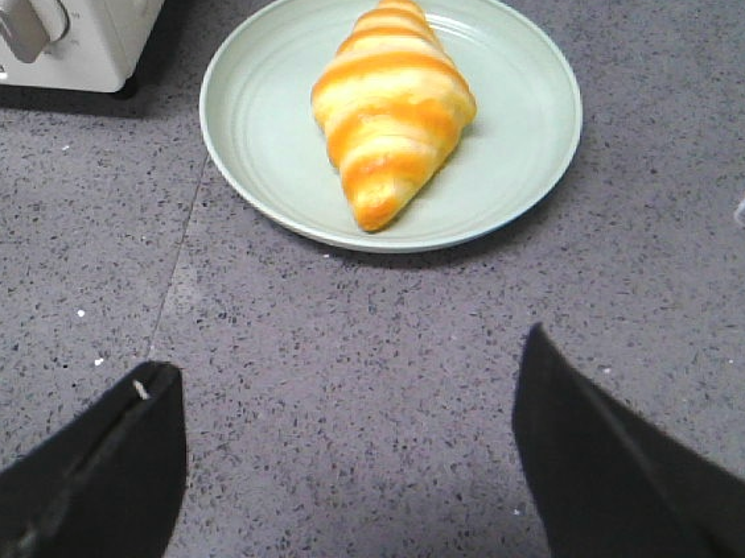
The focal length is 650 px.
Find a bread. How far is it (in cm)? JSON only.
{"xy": [394, 102], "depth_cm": 31.1}
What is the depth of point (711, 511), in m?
0.07
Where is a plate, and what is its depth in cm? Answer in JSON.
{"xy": [264, 141], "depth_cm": 35.4}
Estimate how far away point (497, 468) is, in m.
0.26
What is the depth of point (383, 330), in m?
0.29
